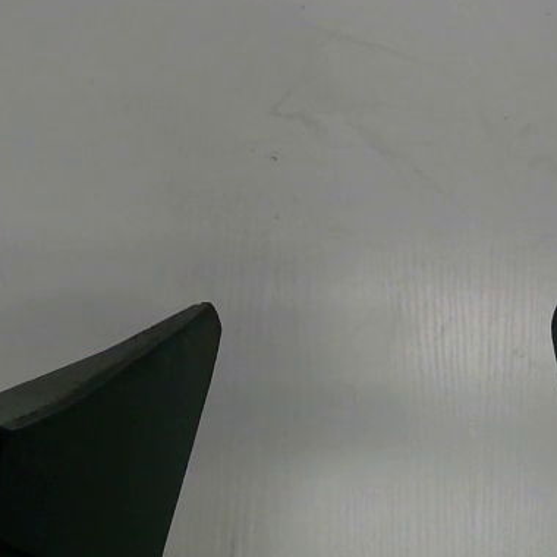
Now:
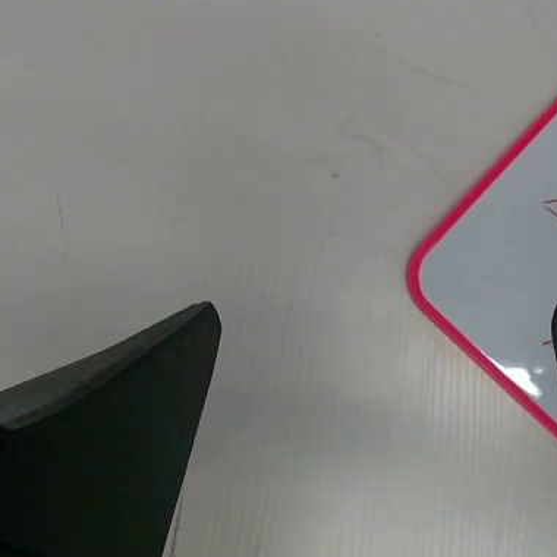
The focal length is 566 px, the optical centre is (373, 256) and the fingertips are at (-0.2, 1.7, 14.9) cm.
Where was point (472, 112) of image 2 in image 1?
[410, 79]
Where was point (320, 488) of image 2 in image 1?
[298, 478]
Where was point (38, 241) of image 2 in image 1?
out of view
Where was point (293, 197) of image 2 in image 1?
[234, 185]
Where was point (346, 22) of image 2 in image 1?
out of view
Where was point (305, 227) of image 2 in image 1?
[251, 216]
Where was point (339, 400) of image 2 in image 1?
[314, 390]
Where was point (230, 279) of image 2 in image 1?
[178, 276]
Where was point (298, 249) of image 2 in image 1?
[247, 239]
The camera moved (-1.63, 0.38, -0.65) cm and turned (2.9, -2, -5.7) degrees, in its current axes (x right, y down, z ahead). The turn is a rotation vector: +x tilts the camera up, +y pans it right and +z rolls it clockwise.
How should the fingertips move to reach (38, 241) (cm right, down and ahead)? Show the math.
Same point in image 1: out of view, so can't triangulate
Depth by eye: about 31.2 cm
Right of the camera = (x - centre x) * depth / focal length = (38 - 373) * 31.2 / 566 = -18.5 cm
Down from the camera = (y - centre y) * depth / focal length = (241 - 256) * 31.2 / 566 = -0.8 cm
Offset = (right, down, depth) - fingertips = (-18.5, -0.8, 31.2) - (-0.2, 1.7, 14.9) = (-18.3, -2.5, 16.3) cm
Between the fingers? no
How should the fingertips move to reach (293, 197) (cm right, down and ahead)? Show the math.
Same point in image 1: (234, 185)
Lens distortion: small
With the camera's turn undone = (234, 185) rotated by (-2.9, 2, 5.7) degrees = (262, 202)
Shift in x = 262 - 293 = -31 px
Pixels from centre = 262 - 373 = -111 px
Depth = (focal length * move right - pixels from centre * move ahead) / shift = (566 * (-1.63) - (-111) * (-0.65)) / (-31) = (-922.58 - 72.15) / (-31) = -994.73 / (-31) = 32.1 cm
Right of the camera = (x - centre x) * depth / focal length = (293 - 373) * 32.1 / 566 = -4.5 cm
Down from the camera = (y - centre y) * depth / focal length = (197 - 256) * 32.1 / 566 = -3.3 cm
Offset = (right, down, depth) - fingertips = (-4.5, -3.3, 32.1) - (-0.2, 1.7, 14.9) = (-4.3, -5.0, 17.2) cm
Between the fingers? no
